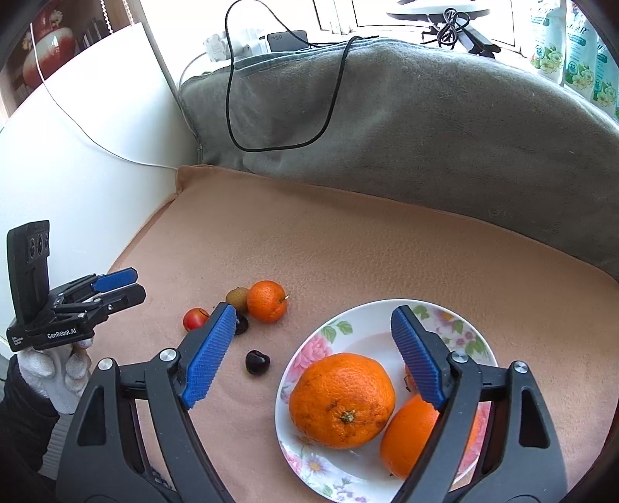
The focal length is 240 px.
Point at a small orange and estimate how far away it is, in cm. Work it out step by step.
Location: (267, 299)
Endpoints: (267, 280), (267, 322)
Apparent size = 322 - 280 = 42 px
Physical size ≈ 4.1 cm
Depth = focal length * physical size / apparent size = 240 * 4.1 / 42 = 23.4 cm
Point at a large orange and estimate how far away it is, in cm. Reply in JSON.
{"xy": [342, 400], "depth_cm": 11.9}
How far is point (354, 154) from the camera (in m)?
0.23
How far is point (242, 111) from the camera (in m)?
0.28
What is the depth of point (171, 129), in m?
0.38
